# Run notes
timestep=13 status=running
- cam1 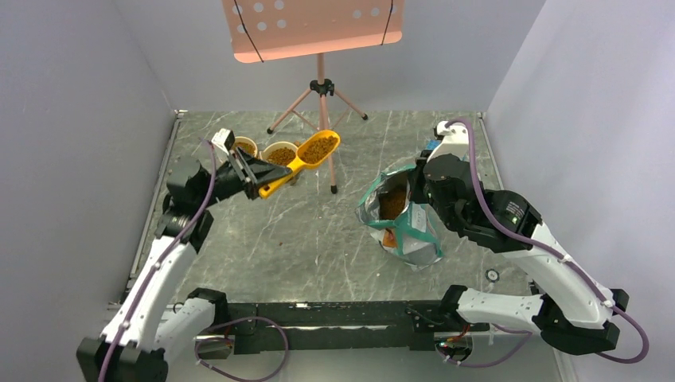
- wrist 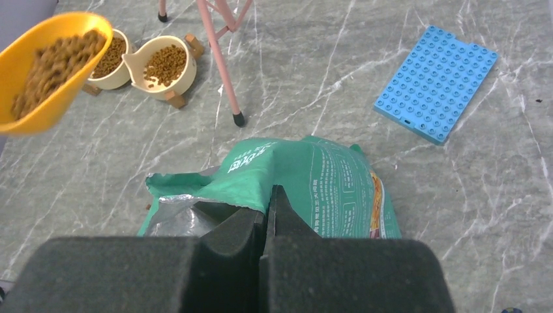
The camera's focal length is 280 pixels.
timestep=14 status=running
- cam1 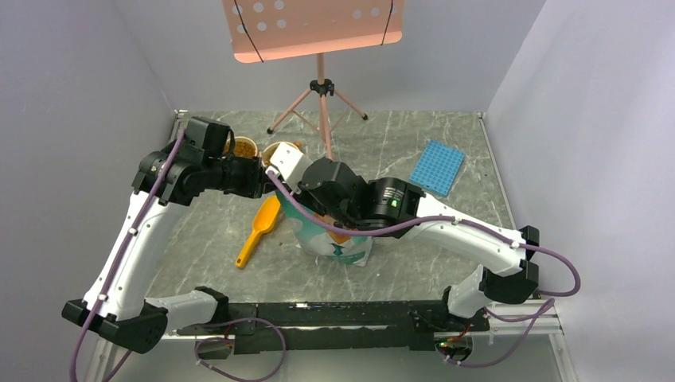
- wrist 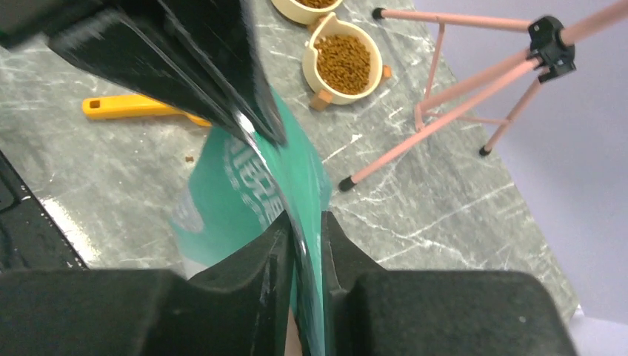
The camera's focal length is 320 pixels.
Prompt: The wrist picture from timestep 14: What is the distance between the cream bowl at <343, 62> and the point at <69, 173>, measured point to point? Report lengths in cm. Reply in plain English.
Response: It comes to 40.5 centimetres.

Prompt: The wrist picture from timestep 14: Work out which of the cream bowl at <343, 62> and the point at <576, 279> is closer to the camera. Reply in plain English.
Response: The cream bowl at <343, 62> is nearer.

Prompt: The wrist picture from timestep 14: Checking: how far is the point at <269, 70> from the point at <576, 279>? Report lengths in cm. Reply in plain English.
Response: I get 78.7 centimetres.

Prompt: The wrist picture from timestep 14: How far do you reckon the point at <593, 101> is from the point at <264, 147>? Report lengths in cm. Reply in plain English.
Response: Just about 60.9 centimetres.

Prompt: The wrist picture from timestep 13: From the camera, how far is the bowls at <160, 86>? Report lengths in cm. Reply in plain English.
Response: Its depth is about 57.6 centimetres.

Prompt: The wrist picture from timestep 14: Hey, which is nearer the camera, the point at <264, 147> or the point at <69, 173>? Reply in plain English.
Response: The nearer one is the point at <264, 147>.

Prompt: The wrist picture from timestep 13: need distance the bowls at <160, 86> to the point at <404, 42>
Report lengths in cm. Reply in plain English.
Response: Approximately 49.1 centimetres.

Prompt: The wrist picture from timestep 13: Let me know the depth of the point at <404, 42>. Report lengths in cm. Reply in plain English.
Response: Its depth is about 53.7 centimetres.

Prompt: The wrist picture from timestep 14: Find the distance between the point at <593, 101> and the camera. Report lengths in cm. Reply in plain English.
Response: I'd say 51.1 centimetres.

